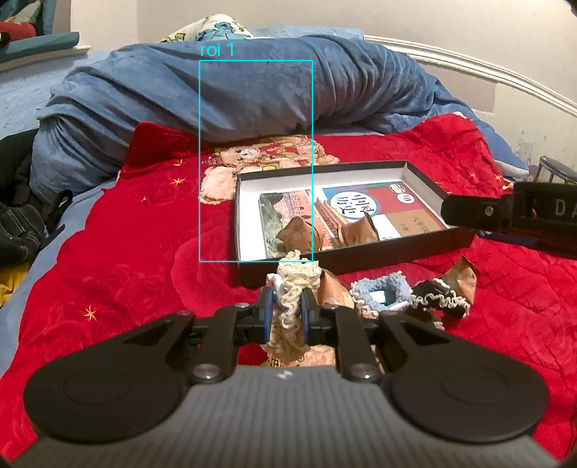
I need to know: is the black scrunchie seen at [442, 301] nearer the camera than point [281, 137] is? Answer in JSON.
{"result": true}
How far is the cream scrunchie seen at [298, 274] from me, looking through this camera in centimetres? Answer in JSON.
{"result_cm": 15.5}
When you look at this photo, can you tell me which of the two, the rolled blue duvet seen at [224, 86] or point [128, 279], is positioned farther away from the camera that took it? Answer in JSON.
{"result": "rolled blue duvet seen at [224, 86]"}
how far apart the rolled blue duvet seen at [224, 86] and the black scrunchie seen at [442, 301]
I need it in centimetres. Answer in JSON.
{"result_cm": 59.2}
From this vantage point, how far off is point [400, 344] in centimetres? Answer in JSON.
{"result_cm": 7.0}
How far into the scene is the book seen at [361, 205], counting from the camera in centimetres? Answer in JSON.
{"result_cm": 41.2}
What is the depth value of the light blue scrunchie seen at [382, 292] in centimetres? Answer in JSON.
{"result_cm": 26.6}
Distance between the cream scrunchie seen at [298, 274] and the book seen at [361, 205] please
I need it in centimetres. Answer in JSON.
{"result_cm": 28.7}
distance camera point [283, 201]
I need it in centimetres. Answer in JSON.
{"result_cm": 42.8}
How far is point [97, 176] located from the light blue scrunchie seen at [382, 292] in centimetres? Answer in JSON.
{"result_cm": 66.8}
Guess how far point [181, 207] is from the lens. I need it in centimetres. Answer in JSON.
{"result_cm": 43.2}
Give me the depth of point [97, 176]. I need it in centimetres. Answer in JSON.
{"result_cm": 54.4}
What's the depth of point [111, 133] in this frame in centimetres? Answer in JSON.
{"result_cm": 48.8}
